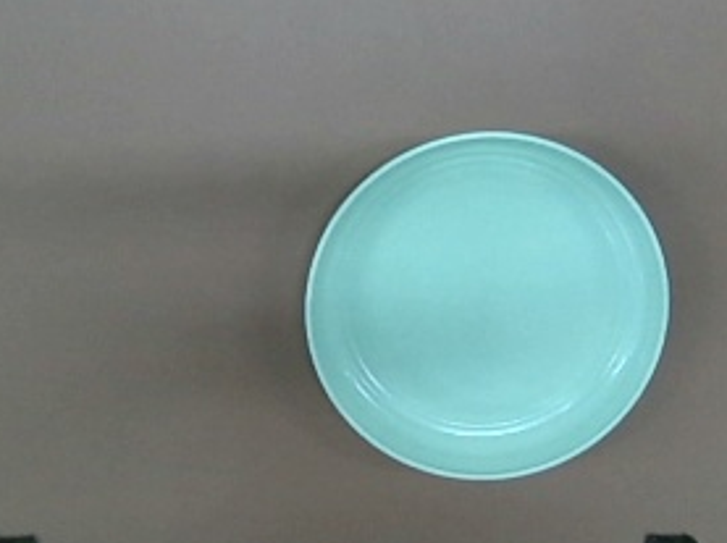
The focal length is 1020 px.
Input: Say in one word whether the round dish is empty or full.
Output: Empty
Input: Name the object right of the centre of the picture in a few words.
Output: A round turquoise plate
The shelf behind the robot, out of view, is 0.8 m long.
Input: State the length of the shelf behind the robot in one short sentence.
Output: The shelf behind the robot is 0.8 m long.
Input: Along the viewing direction, how far away is the spot at pixel 665,431?
Output: 60.1 centimetres
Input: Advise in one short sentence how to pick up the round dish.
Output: Grip it gently by the rim and keep it level while lifting.
